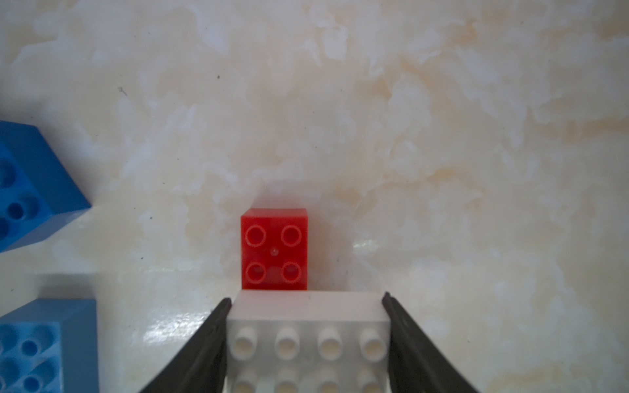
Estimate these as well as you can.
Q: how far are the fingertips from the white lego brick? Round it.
approx. 2 centimetres
